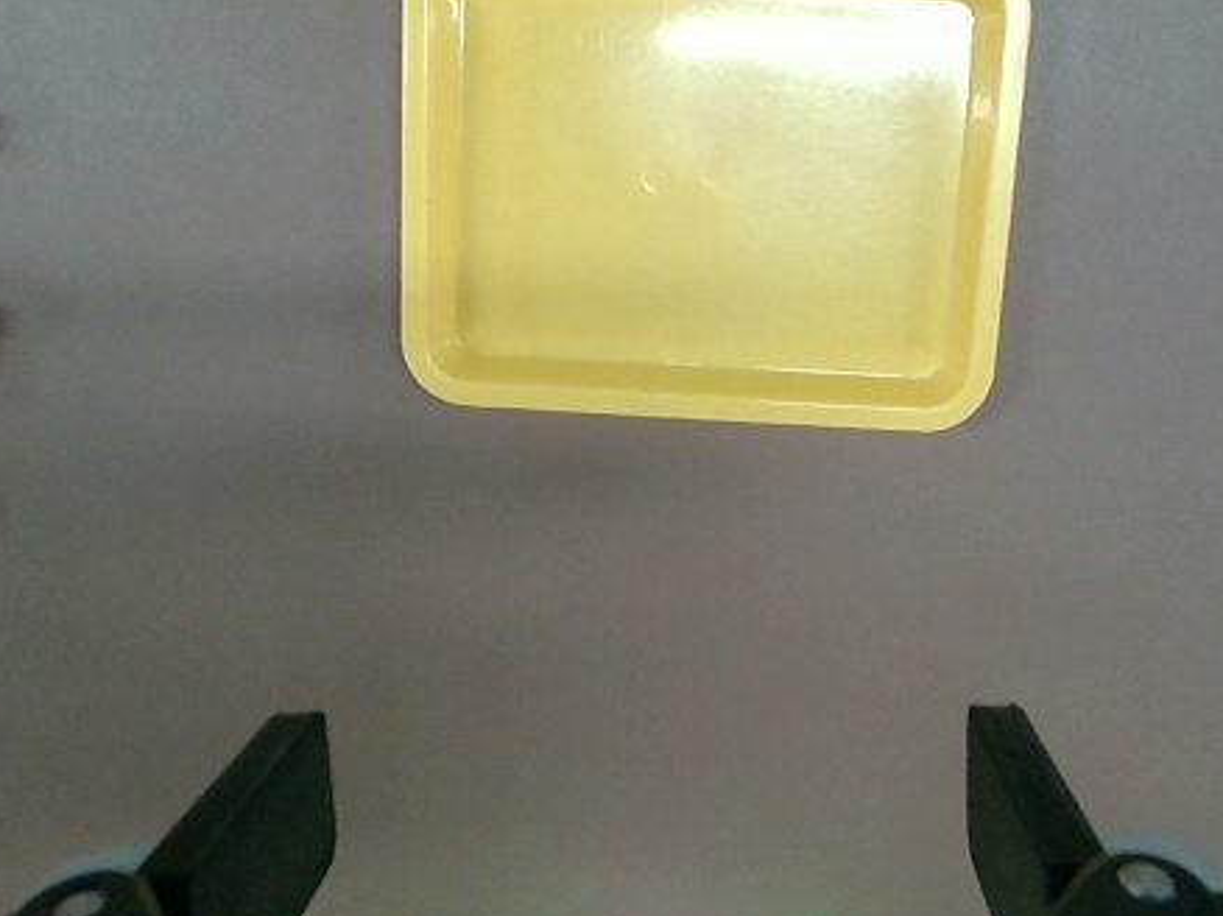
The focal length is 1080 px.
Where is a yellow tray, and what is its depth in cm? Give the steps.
Position in the image: (710, 154)
Edge pixels: (406, 157), (1011, 192)
Size in pixels = √((1011 − 406)² + (192 − 157)²) = 606 px
Real size ≈ 33.0 cm
Distance from the camera = focal length × real size ÷ size in pixels = 1080 × 33.0 ÷ 606 = 58.8 cm
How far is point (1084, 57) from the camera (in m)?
0.593
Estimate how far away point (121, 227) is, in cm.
62.4
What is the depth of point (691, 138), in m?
0.608
